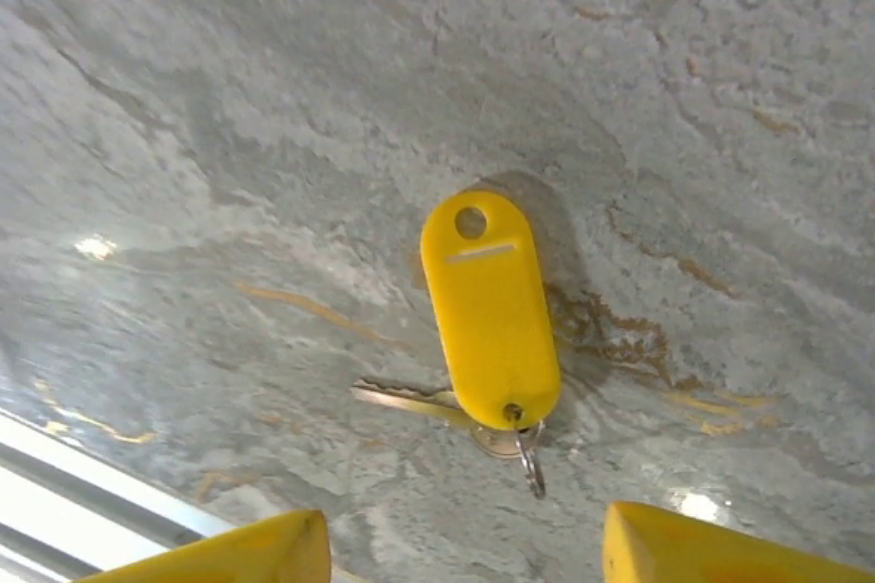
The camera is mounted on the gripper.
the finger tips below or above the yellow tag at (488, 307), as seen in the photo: below
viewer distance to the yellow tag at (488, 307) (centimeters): 11
